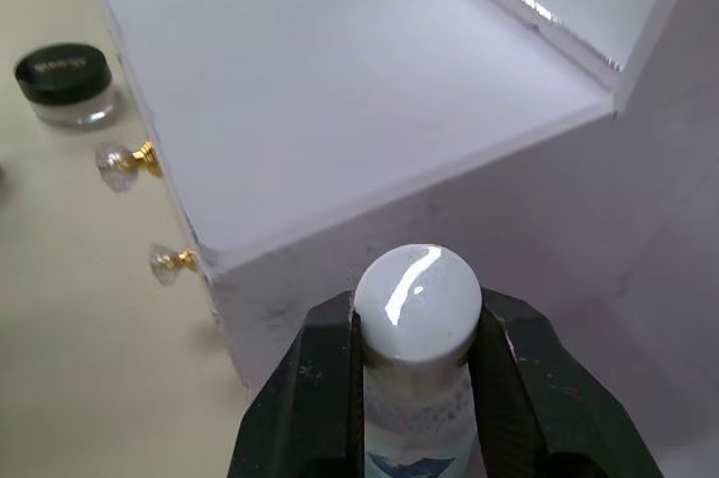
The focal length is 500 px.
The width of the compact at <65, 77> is 50 mm.
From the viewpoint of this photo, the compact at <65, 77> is 293 mm away.
